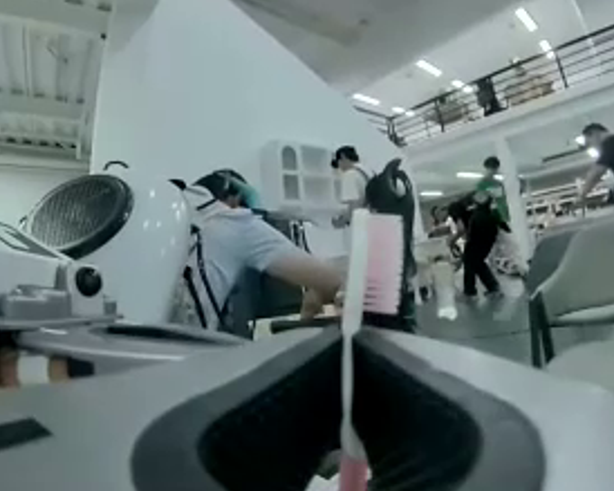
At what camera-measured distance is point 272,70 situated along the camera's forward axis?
10.721 feet

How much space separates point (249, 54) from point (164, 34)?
0.912 metres

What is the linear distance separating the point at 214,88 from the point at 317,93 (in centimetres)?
132.5

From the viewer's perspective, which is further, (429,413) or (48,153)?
(48,153)

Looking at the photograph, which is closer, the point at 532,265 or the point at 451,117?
the point at 532,265

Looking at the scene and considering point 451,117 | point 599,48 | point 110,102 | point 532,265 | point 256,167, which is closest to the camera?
point 532,265

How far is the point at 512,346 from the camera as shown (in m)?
2.173

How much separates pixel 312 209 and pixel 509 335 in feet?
6.705

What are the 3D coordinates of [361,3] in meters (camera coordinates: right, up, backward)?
(1.007, 4.830, -5.588)

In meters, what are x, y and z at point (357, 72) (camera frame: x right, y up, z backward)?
(1.177, 4.192, -7.454)

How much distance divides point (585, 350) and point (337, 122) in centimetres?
352.7

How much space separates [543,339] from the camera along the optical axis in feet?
2.929

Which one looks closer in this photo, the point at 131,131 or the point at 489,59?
the point at 131,131

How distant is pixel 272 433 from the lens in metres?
0.096

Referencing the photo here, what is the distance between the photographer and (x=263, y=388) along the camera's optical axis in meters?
0.091

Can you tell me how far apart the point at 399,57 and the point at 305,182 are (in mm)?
5264

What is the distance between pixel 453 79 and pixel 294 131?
7.057 meters

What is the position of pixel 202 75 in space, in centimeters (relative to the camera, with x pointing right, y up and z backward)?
(-98.3, 148.0, -275.4)

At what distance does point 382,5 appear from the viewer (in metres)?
5.628

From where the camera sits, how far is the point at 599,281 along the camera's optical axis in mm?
862

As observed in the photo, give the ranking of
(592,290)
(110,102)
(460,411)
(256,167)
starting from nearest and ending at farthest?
1. (460,411)
2. (592,290)
3. (110,102)
4. (256,167)

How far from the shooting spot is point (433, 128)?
21.433 feet

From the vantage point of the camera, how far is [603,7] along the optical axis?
3.463 metres
